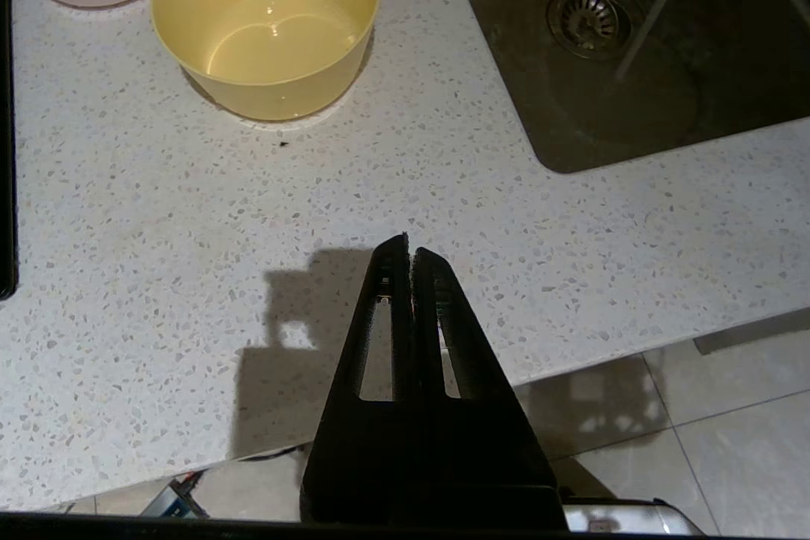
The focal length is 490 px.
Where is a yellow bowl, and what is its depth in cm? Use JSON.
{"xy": [269, 53], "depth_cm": 29.6}
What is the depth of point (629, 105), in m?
0.276
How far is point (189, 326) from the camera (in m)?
0.247
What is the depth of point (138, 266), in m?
0.257
